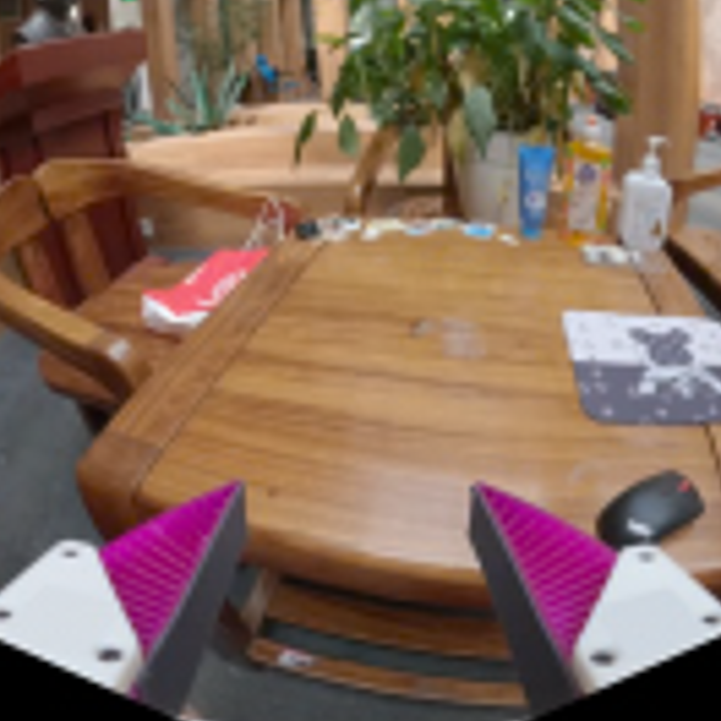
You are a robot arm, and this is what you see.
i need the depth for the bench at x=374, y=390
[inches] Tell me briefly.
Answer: Roughly 19.0 inches.
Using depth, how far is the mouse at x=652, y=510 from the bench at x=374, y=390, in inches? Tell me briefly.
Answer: Roughly 11.4 inches.
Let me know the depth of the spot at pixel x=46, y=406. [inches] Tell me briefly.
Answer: The spot at pixel x=46, y=406 sits about 53.8 inches away.
